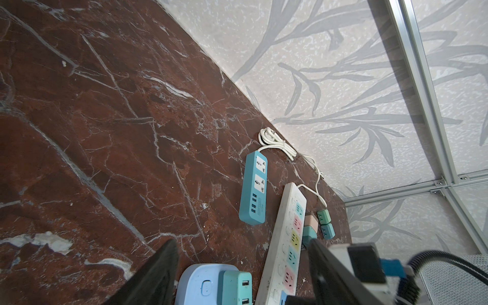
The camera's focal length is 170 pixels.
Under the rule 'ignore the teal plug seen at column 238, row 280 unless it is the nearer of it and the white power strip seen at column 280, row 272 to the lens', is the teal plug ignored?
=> No
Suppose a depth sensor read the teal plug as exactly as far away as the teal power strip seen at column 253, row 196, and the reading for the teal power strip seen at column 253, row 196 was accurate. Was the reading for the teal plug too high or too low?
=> Too high
